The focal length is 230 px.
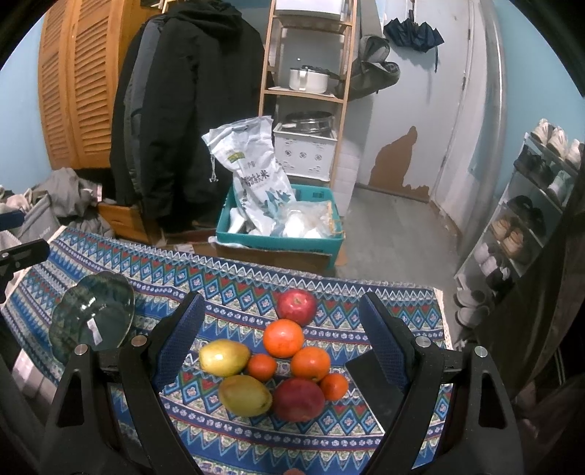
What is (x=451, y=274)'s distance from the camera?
1012 mm

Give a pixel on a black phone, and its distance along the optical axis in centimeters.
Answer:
(369, 369), 32.2 centimeters

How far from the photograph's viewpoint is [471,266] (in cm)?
87.1

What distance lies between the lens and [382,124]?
4.342 feet

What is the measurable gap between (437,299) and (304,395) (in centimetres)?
36.8

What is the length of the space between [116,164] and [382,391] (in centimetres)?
98.6

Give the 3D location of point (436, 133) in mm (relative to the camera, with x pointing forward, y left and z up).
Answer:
(1262, -1143, 763)

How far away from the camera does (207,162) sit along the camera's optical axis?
0.659 metres

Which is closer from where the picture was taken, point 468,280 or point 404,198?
point 468,280

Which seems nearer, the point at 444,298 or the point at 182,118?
the point at 182,118

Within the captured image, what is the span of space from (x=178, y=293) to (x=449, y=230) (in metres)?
1.725

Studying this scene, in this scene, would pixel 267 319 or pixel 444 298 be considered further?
pixel 444 298

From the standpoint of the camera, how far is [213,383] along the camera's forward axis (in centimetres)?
29.4

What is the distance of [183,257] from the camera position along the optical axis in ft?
1.539

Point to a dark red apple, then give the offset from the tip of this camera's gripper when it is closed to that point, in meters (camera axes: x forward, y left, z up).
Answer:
[299,399], offset (0.115, -0.021, -0.182)

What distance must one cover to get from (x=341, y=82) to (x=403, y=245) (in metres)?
0.929

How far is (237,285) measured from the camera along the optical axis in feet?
1.446

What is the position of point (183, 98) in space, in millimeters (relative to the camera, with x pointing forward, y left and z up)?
(511, 284, 393)

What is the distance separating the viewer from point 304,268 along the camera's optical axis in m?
0.665
